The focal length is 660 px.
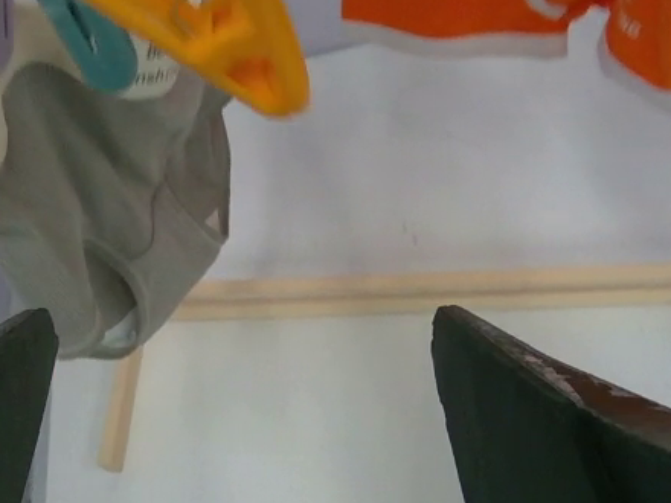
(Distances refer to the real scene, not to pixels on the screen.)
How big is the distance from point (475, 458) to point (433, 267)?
0.45 m

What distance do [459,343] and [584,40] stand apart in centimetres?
63.5

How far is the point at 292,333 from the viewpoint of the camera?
55.2 cm

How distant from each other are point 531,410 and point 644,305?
1.583 feet

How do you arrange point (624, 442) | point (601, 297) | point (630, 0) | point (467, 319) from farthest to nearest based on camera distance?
point (601, 297) → point (630, 0) → point (467, 319) → point (624, 442)

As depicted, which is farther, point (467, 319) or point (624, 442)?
point (467, 319)

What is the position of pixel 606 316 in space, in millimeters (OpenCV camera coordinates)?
(205, 49, 536)

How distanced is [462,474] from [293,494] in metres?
0.38

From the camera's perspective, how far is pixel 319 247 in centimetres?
59.1

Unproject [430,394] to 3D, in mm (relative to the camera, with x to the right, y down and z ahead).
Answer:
(70, 108, 516)

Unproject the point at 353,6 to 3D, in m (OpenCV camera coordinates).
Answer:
(0.011, -0.164, 0.441)

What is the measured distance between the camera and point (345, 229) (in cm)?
59.7

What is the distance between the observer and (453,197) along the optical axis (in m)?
0.60

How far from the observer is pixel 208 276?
23.11 inches

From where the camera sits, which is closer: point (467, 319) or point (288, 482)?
point (467, 319)

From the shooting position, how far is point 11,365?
0.11 m

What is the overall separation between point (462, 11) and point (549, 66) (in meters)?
0.28

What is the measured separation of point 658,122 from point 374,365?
13.38 inches

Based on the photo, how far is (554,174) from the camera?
0.61m

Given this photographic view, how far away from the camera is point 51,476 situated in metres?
0.51

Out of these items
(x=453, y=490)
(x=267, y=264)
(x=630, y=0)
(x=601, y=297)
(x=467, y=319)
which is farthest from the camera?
(x=267, y=264)

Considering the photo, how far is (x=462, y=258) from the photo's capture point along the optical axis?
0.57m
